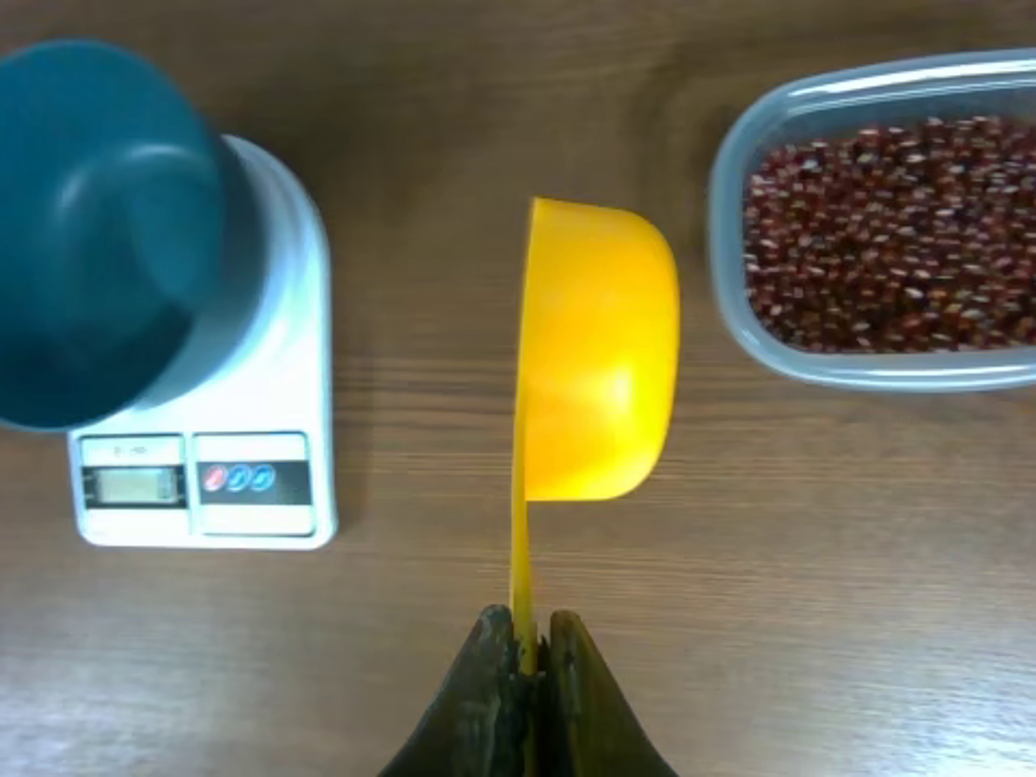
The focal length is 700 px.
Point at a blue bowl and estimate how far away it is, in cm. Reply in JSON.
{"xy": [78, 244], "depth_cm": 36.8}
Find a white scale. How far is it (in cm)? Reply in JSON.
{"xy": [197, 467], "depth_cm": 37.3}
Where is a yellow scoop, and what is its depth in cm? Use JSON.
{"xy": [601, 298], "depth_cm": 12.6}
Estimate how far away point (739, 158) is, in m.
0.272
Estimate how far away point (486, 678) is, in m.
0.072
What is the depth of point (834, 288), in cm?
29.2
